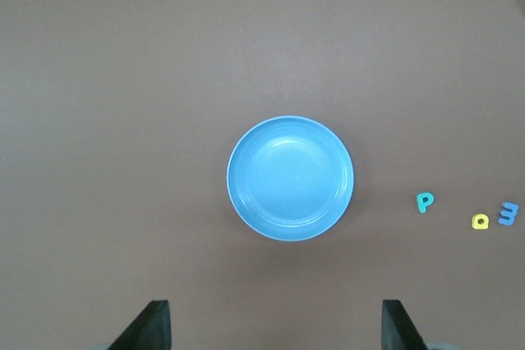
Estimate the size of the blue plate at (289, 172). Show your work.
Actual size ≈ 19.6 cm
Opposite edges: (227, 178), (352, 178)
Size in pixels = 352 - 227 = 125 px
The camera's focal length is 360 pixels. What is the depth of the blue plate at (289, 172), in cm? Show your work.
Depth = focal length · actual size / size in pixels = 360 · 19.6 / 125 = 56.4 cm
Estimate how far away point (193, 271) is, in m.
0.607
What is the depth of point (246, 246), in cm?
60.1
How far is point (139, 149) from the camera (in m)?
0.581
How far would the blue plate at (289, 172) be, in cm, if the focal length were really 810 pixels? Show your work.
Depth = focal length · actual size / size in pixels = 810 · 19.6 / 125 = 127.0 cm
